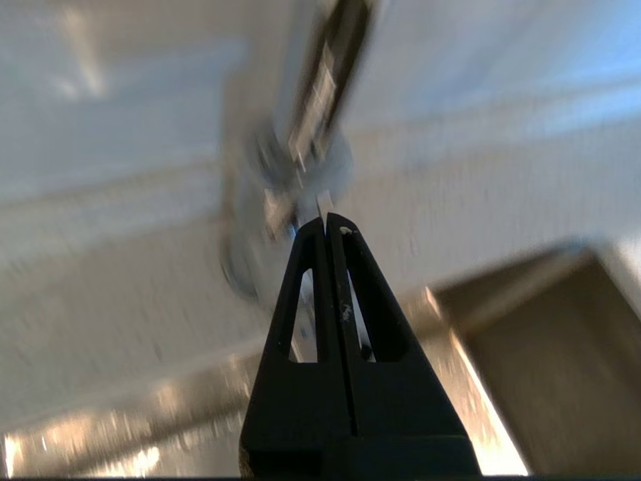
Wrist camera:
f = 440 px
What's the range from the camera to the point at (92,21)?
Approximately 0.170 m
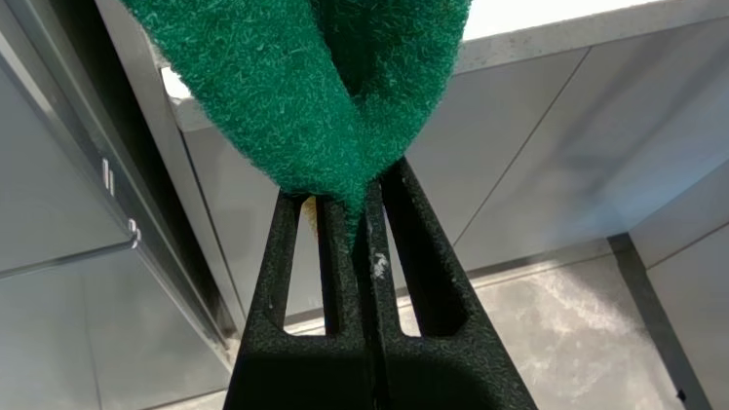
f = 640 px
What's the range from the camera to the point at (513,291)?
Approximately 1.197 m
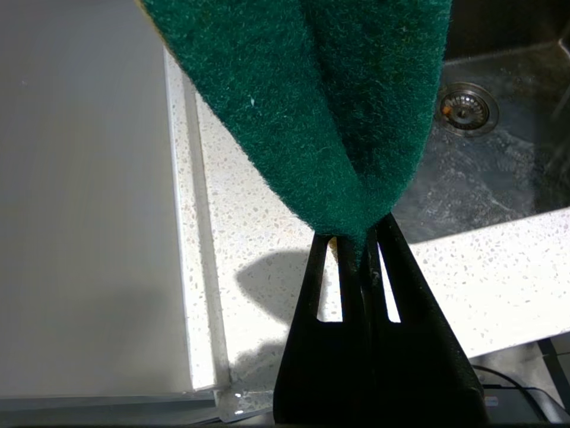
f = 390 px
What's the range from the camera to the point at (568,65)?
Approximately 0.676 m
